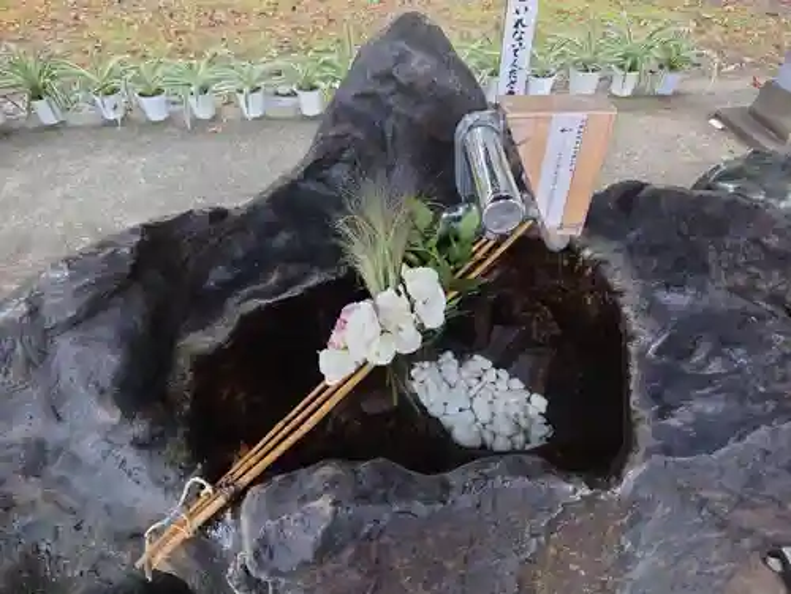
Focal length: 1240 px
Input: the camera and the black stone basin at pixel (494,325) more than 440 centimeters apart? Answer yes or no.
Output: No
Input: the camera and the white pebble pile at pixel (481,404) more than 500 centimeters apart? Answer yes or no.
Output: No
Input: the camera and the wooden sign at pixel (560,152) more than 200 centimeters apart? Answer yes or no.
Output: Yes
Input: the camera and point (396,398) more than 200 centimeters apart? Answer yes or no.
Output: Yes
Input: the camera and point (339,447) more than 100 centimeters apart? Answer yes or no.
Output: Yes
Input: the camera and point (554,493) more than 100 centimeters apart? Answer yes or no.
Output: Yes
